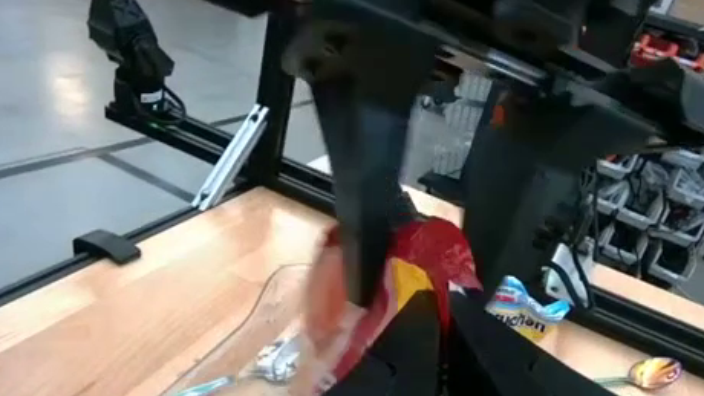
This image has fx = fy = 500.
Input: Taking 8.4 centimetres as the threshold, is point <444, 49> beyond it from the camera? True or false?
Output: True.
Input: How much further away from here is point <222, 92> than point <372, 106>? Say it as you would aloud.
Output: Three hundred fifty centimetres.
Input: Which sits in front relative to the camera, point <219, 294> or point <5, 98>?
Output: Point <219, 294>.
